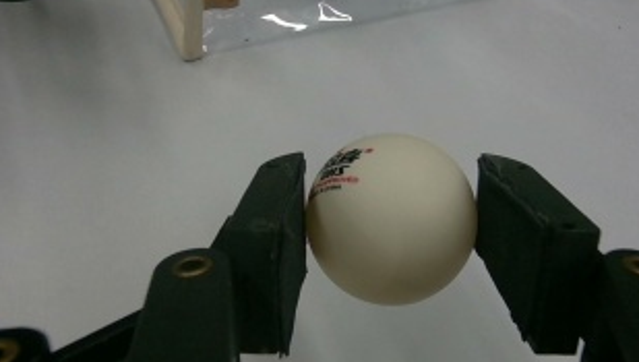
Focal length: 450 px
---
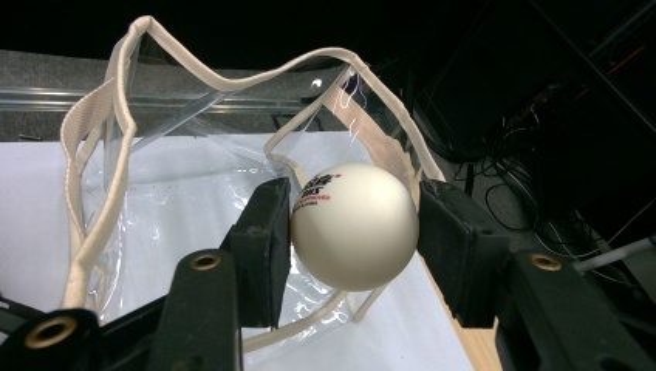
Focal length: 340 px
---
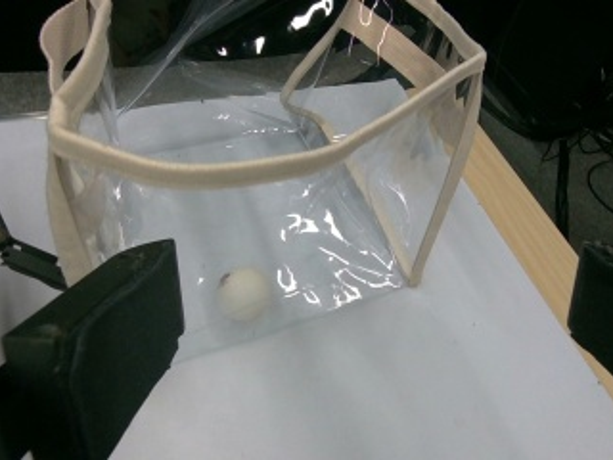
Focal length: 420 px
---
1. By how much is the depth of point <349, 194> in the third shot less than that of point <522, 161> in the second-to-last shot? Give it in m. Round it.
1.40 m
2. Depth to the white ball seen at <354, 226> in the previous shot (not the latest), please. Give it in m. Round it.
0.08 m
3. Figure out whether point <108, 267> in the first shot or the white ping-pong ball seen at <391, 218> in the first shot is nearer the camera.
The white ping-pong ball seen at <391, 218> in the first shot
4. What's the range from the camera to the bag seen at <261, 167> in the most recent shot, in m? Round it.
0.14 m
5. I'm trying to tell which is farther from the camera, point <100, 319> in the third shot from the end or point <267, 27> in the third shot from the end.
Point <267, 27> in the third shot from the end
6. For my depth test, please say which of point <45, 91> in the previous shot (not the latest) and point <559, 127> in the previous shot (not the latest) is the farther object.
Point <559, 127> in the previous shot (not the latest)
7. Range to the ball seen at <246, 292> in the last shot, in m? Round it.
0.31 m
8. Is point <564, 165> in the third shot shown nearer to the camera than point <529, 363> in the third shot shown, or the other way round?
Point <529, 363> in the third shot shown
